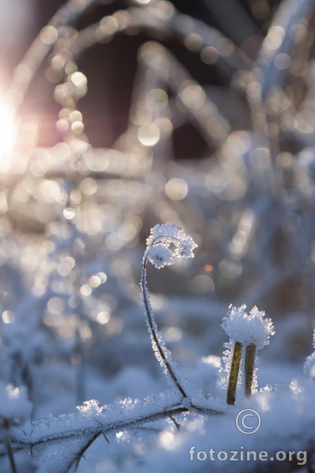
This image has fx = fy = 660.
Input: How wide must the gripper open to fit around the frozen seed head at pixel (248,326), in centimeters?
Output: 1.7 cm
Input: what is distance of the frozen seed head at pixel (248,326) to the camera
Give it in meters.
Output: 0.216 m
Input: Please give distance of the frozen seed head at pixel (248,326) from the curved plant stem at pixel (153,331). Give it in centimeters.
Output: 3.1 cm
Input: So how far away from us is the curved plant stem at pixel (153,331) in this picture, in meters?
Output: 0.221 m
